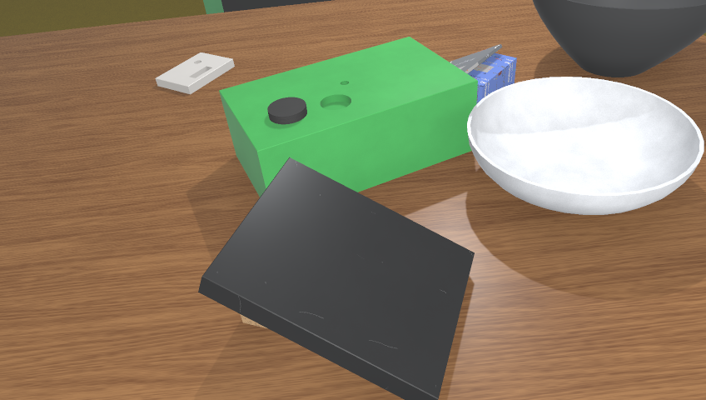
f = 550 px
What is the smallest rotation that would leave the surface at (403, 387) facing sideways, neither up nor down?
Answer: 0°.
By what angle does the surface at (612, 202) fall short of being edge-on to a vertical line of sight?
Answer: 12°.
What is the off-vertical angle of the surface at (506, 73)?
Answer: 1°.
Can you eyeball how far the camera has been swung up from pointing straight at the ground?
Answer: 51°.
